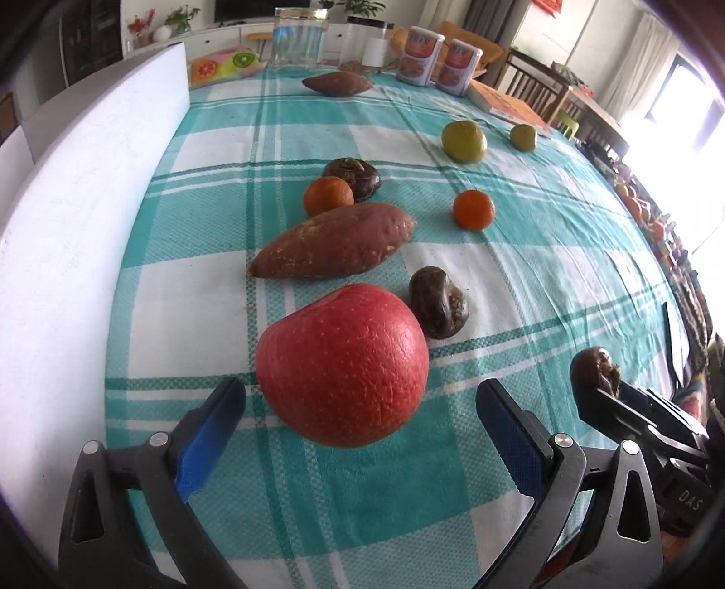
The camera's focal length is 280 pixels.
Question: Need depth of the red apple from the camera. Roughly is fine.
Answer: 81 millimetres.

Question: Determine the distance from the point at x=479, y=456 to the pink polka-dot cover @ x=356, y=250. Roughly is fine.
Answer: Not visible.

